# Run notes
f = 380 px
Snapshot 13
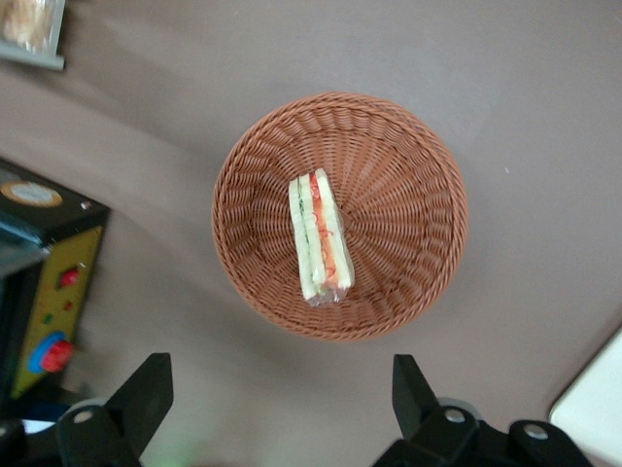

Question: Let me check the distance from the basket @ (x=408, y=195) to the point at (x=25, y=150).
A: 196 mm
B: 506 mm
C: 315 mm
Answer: B

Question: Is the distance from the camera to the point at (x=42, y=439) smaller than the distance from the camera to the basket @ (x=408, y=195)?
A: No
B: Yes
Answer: B

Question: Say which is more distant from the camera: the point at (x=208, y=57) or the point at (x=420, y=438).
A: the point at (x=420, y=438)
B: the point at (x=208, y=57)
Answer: B

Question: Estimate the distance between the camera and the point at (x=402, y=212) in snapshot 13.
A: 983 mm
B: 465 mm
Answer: B

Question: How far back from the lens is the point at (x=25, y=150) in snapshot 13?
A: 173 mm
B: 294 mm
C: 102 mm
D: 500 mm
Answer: D

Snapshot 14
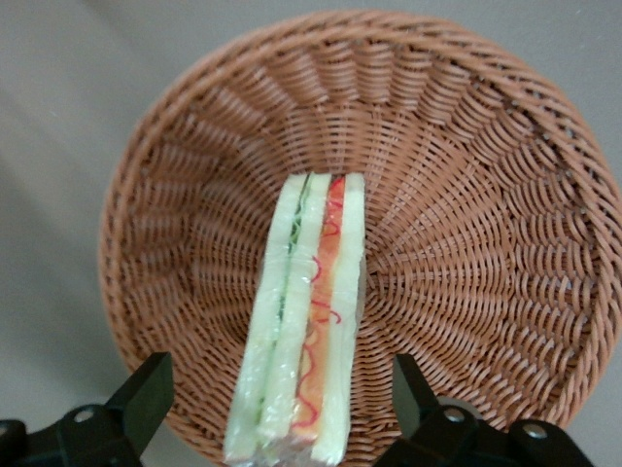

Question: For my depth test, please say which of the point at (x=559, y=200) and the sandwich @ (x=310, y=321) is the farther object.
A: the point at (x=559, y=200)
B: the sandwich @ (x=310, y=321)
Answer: A

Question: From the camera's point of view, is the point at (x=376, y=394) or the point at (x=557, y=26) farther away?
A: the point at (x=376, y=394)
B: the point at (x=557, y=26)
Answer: A

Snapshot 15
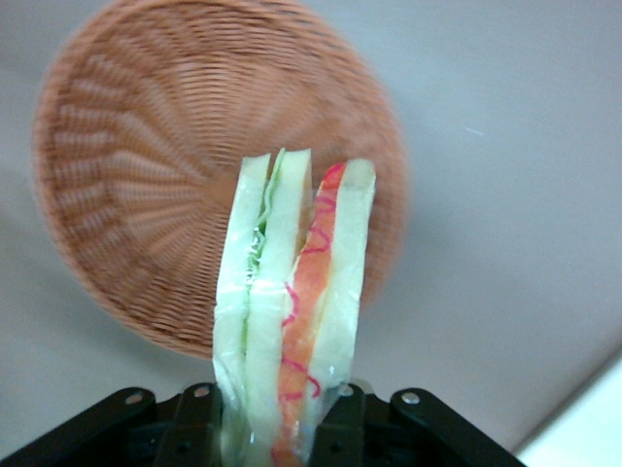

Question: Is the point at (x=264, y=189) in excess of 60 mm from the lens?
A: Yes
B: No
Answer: A

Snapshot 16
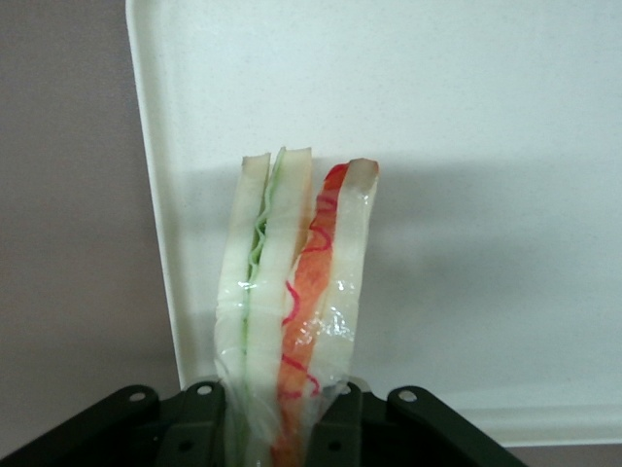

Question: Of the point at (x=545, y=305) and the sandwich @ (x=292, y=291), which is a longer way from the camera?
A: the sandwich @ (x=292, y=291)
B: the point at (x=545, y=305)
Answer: B

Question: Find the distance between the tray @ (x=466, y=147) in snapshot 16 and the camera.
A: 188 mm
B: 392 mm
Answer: A

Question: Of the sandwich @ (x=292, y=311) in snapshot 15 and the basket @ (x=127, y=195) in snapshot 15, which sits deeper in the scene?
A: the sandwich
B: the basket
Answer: B

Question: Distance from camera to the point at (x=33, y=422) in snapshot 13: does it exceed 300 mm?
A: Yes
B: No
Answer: A

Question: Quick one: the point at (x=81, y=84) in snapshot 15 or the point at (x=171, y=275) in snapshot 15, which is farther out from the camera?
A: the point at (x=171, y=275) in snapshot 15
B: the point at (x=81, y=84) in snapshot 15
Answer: A

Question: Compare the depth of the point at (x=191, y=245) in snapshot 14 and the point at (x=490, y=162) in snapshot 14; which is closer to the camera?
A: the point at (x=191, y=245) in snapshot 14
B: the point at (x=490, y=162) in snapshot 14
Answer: B

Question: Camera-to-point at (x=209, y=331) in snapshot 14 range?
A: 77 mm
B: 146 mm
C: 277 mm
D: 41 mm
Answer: C

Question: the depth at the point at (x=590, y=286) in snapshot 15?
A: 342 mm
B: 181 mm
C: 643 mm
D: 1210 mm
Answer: A

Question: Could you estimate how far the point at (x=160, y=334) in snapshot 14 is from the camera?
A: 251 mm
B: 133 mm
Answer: A

